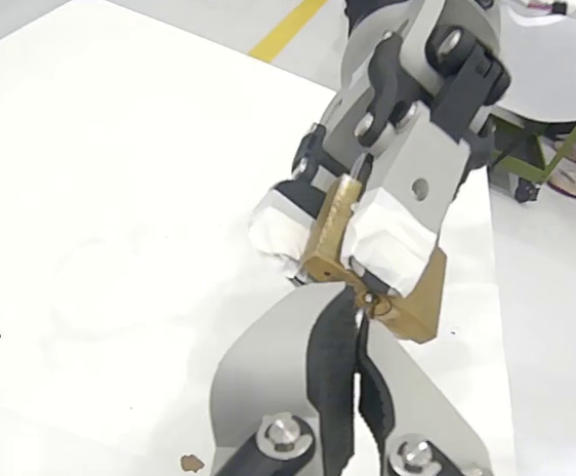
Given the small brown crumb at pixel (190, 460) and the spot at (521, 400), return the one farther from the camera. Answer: The spot at (521, 400).
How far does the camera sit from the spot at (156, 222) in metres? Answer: 0.452 meters.
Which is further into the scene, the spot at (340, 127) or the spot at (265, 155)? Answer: The spot at (265, 155).
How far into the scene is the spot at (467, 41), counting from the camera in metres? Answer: 0.141 meters.
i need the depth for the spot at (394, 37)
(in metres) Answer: 0.159 meters.
